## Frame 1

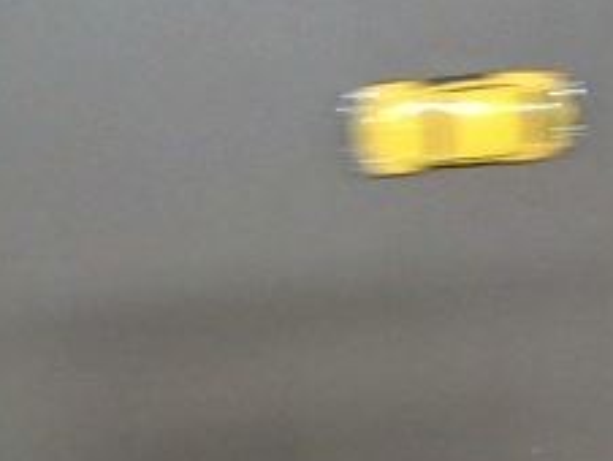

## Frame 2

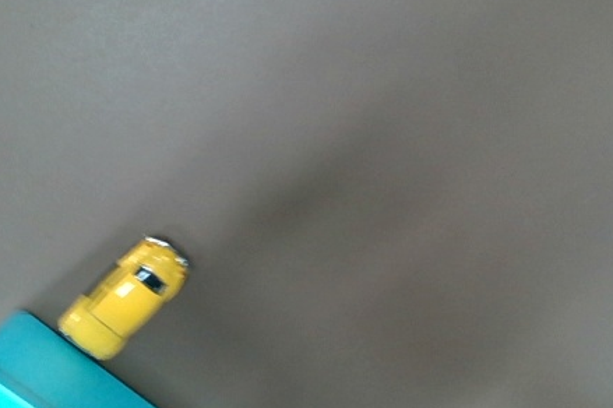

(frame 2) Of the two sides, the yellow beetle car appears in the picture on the left.
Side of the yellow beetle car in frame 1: right.
